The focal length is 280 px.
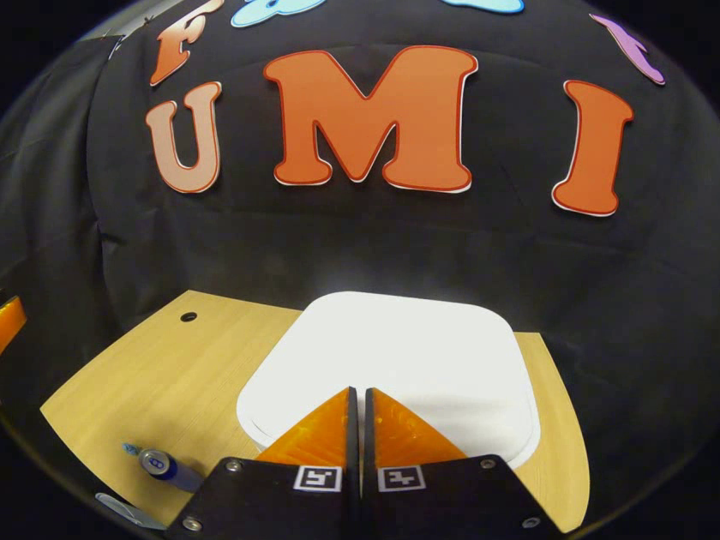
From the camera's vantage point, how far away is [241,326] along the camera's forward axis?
0.664m

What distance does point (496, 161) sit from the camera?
1.265 ft

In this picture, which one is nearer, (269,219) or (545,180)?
(545,180)

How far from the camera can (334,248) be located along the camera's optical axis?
0.578 meters

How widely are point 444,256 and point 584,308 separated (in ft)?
1.201

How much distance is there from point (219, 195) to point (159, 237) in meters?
0.366

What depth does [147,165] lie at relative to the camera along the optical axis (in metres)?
0.570

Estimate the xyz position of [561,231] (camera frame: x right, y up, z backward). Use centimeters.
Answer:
(37.4, 8.4, -40.3)

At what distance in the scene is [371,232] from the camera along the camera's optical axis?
0.533 m

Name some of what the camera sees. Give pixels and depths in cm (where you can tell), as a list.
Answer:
- wooden table (183, 379): 49.0 cm
- pop can (165, 466)

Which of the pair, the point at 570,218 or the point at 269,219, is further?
the point at 269,219

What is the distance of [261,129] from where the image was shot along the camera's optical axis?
0.455 m

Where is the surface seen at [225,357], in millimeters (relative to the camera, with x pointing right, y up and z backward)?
(-315, -229, -555)

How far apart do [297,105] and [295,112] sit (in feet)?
0.060

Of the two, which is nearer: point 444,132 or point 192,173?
point 444,132

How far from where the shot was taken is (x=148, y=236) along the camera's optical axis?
0.701 metres

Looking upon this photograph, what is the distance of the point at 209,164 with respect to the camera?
1.723 feet

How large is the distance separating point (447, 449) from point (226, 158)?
651 mm
